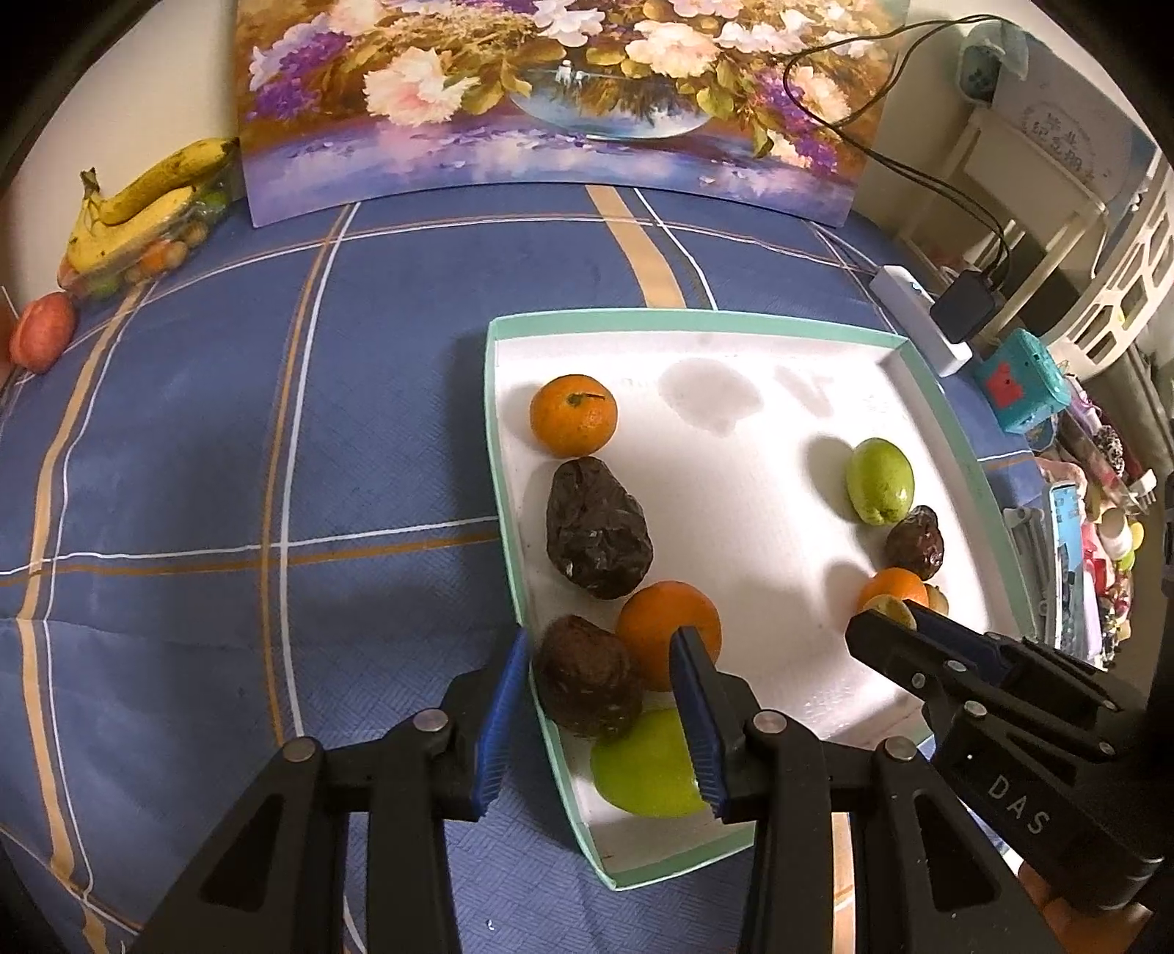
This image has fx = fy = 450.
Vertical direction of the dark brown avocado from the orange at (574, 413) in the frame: down
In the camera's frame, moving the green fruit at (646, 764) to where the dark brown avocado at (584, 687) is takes 1.8 cm to the left, 2.6 cm up and 0.0 cm forward.
